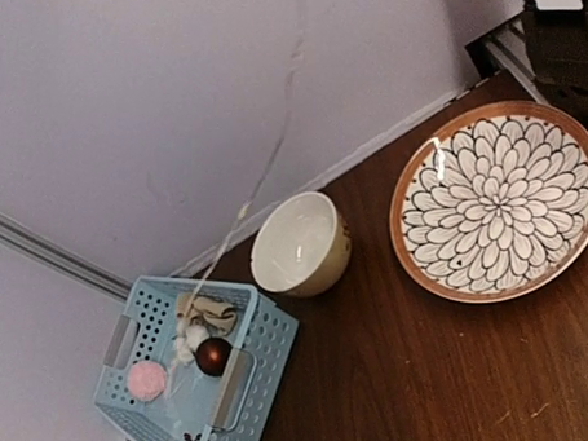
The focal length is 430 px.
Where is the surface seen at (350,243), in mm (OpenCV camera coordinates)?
(59, 24, 452)

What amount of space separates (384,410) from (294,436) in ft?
0.347

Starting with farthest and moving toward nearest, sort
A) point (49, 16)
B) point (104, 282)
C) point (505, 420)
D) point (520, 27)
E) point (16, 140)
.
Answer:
point (104, 282)
point (16, 140)
point (520, 27)
point (49, 16)
point (505, 420)

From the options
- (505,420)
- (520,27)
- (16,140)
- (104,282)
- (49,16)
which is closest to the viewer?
(505,420)

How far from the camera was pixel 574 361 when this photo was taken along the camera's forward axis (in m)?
0.267

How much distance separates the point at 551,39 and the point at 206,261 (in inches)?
24.47

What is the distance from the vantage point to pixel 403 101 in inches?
22.54

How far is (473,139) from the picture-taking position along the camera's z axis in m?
0.414

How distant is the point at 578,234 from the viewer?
11.41 inches

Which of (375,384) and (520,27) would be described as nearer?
(375,384)

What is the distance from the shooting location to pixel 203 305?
20.82 inches

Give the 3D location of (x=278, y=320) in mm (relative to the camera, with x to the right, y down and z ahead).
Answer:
(-16, 104, 448)

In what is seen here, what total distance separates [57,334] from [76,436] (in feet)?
0.564

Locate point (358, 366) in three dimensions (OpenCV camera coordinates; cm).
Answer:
(6.3, 14.0, 39.9)

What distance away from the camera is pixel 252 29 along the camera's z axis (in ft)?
1.583

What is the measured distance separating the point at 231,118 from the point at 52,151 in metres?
0.268

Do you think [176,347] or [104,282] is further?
[104,282]

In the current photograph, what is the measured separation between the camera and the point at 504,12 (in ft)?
1.571

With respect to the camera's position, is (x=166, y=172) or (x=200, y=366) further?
(x=166, y=172)

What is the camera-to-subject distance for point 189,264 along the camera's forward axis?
76.3cm

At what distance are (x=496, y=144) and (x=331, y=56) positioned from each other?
0.763 feet

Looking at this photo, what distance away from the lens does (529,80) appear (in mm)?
423

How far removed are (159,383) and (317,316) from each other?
0.901ft
